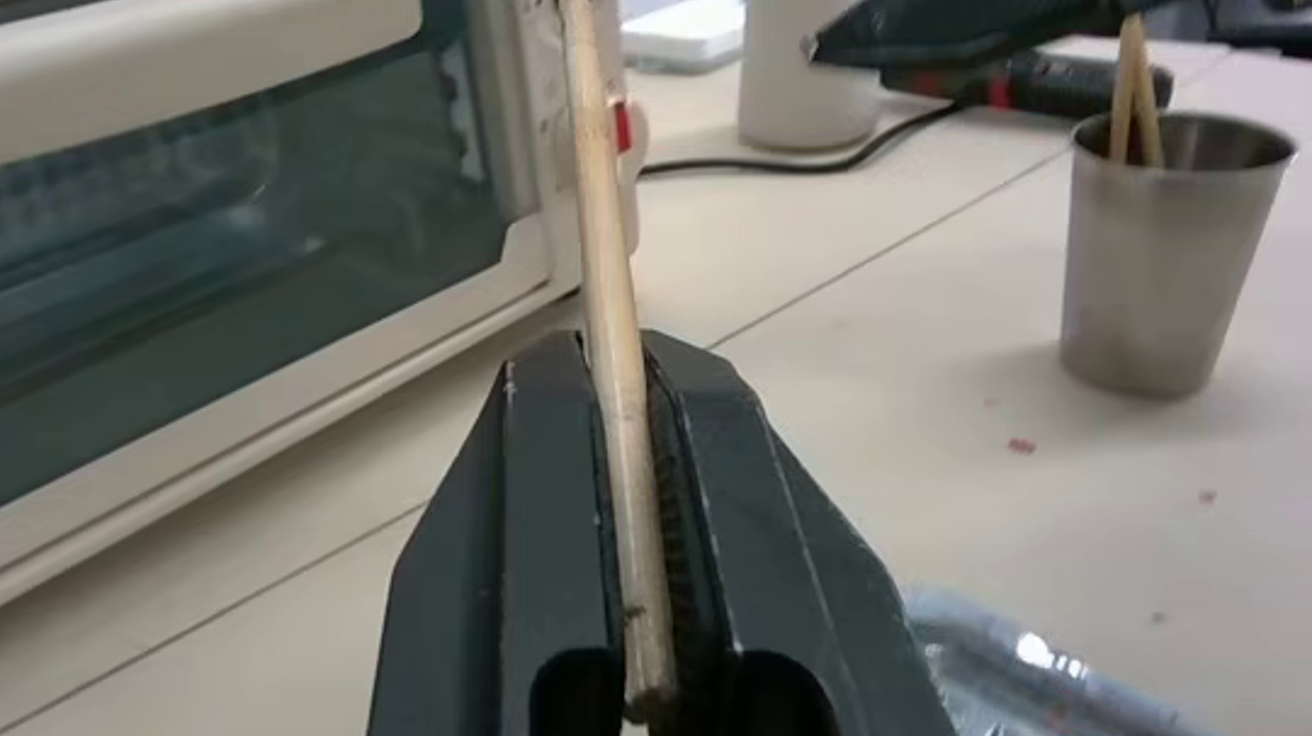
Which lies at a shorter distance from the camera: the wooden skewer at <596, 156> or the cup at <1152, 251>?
wooden skewer

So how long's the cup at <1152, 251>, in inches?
3.8

